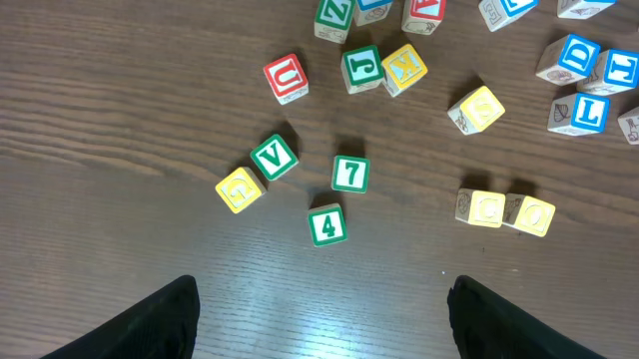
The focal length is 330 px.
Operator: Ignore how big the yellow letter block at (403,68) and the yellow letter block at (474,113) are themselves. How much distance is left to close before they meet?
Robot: Around 3.8cm
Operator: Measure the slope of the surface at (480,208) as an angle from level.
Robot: Around 1°
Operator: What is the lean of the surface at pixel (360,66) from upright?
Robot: Around 89°
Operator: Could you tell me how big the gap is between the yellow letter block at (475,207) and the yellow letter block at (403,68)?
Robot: Around 10.4cm
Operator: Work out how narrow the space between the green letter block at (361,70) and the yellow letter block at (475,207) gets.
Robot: Around 12.2cm
